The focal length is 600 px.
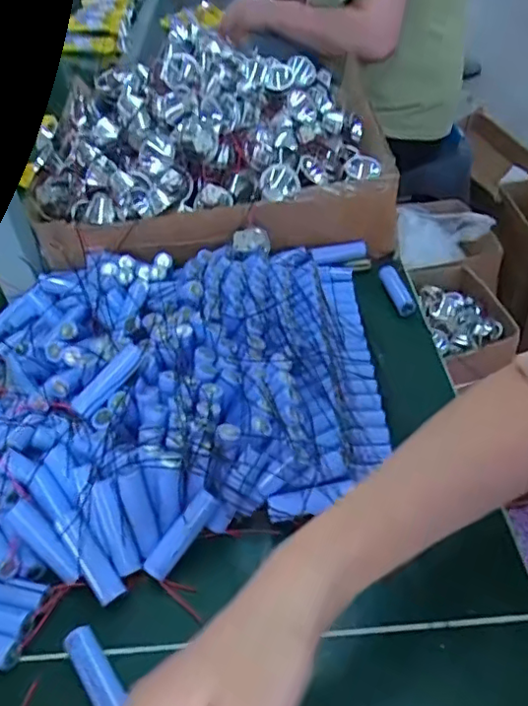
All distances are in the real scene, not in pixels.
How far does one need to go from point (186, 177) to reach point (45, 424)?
12.90 inches

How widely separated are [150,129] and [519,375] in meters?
0.518

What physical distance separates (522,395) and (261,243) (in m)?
0.352

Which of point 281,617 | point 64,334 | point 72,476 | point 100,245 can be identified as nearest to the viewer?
point 281,617

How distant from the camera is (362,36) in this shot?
1.096 m

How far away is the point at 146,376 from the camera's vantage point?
1.553 feet

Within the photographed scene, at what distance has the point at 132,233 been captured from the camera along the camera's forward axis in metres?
0.651

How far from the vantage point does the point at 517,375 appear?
349mm

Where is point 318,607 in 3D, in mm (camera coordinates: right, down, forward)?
(24, 112, 264)

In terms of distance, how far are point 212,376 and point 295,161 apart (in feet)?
1.118

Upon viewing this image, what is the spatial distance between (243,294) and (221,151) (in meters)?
0.211

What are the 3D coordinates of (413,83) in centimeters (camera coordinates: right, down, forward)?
(30.0, -54.1, 120.7)

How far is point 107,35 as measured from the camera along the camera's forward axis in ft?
4.329

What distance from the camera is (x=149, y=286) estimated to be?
0.575m

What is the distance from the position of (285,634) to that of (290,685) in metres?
0.019

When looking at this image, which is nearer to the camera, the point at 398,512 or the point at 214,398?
the point at 398,512

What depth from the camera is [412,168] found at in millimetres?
1332

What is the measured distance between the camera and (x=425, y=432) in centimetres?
32.8

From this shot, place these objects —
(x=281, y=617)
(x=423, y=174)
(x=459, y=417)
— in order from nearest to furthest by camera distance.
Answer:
(x=281, y=617) → (x=459, y=417) → (x=423, y=174)

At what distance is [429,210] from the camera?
3.818 feet

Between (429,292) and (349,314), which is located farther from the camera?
(429,292)

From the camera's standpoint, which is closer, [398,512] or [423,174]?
[398,512]

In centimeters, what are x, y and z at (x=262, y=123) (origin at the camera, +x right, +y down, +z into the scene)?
(-0.2, -26.3, 69.1)
